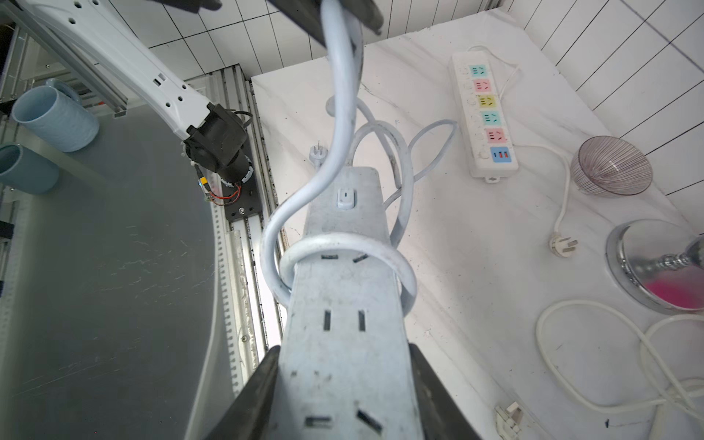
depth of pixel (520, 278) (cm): 42
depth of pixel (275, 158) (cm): 53
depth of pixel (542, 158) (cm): 50
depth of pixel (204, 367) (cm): 40
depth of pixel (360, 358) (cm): 8
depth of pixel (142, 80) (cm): 32
